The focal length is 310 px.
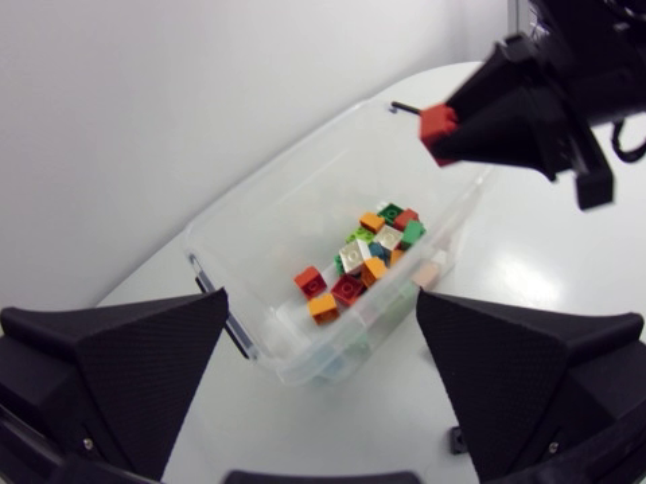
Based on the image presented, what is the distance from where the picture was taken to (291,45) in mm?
507

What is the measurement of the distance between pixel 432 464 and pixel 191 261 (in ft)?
1.048

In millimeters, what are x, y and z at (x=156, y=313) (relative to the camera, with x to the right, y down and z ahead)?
(-39, 18, 63)

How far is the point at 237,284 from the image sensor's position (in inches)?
12.77

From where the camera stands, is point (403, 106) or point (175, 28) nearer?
point (403, 106)

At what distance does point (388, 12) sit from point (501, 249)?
0.632 metres

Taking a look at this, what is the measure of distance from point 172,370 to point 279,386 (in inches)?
12.11

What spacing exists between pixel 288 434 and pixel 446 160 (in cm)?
32.2

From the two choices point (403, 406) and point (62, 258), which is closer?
point (403, 406)

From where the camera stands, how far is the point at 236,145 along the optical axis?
1.829 feet

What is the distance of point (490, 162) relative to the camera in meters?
0.151

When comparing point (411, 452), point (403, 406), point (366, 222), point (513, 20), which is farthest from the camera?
point (513, 20)

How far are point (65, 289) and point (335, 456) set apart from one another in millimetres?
566

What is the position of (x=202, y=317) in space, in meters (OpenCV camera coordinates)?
(-0.036, 0.023, 0.085)

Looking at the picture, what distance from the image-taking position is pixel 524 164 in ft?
0.461

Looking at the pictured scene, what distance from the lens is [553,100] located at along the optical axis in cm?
11.3

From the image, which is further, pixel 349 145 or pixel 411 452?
pixel 349 145

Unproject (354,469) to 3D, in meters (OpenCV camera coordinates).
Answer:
(0.034, 0.246, 0.260)

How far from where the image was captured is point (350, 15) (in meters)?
0.542

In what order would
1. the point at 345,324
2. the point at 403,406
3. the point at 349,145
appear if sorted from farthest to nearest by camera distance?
the point at 349,145
the point at 403,406
the point at 345,324

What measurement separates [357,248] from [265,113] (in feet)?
1.174

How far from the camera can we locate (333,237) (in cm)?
40.5

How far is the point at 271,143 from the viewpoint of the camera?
60.7cm
